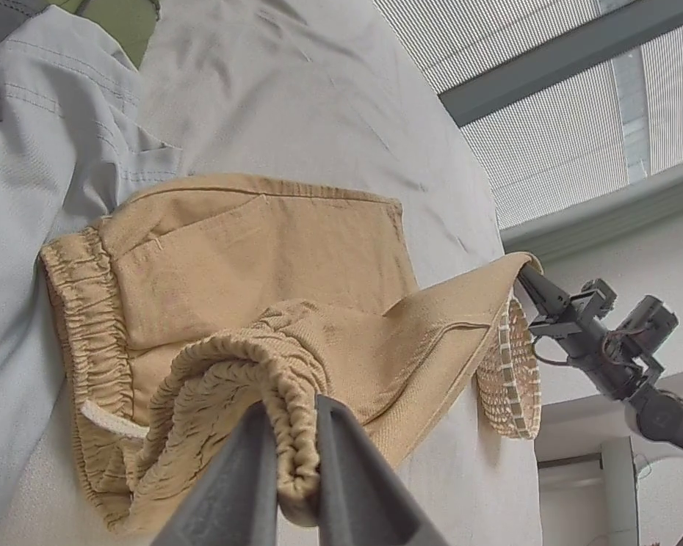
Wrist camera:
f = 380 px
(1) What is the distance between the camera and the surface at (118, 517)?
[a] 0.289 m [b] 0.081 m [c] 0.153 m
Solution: [c]
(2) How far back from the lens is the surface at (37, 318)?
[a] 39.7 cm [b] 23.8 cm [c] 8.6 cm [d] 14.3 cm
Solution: [d]
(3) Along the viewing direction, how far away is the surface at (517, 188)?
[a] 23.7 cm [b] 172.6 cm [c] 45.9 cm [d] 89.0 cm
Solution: [b]
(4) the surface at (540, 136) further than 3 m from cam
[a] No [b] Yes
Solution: [a]
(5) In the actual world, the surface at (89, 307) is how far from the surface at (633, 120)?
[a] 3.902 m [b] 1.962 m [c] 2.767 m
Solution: [b]
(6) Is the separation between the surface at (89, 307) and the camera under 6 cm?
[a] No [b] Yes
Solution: [a]
